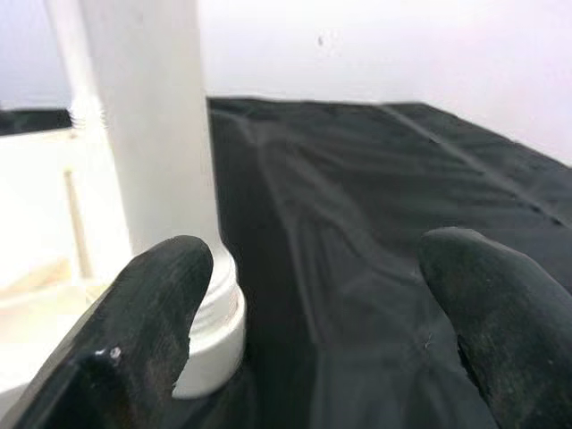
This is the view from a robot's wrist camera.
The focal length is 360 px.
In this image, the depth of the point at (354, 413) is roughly 14.2 cm.
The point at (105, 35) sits 11.1 cm from the camera.
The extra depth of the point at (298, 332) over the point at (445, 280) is 8.8 cm.
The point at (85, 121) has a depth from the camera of 37.6 cm.
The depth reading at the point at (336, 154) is 38.8 cm.
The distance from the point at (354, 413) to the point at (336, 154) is 28.4 cm.
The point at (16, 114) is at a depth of 49.1 cm.
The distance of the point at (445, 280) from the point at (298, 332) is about 10.3 cm.
